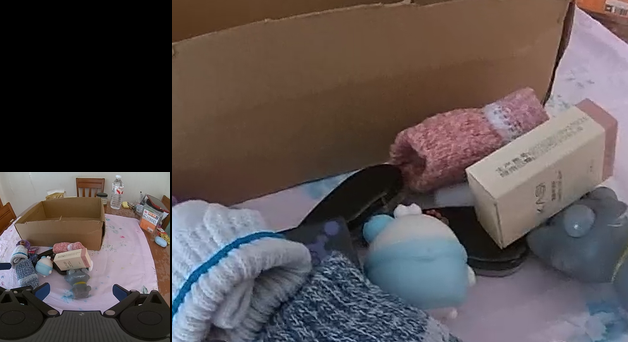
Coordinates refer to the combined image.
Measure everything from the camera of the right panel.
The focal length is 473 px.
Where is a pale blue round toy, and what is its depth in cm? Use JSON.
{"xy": [416, 264], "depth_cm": 18.9}
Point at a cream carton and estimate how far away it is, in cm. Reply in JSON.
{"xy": [540, 181], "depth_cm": 20.5}
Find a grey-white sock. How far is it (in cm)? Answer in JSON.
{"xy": [186, 277], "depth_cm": 15.4}
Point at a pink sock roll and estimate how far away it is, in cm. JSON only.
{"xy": [458, 144], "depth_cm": 21.9}
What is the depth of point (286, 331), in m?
0.16
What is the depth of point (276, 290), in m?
0.17
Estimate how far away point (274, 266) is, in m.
0.16
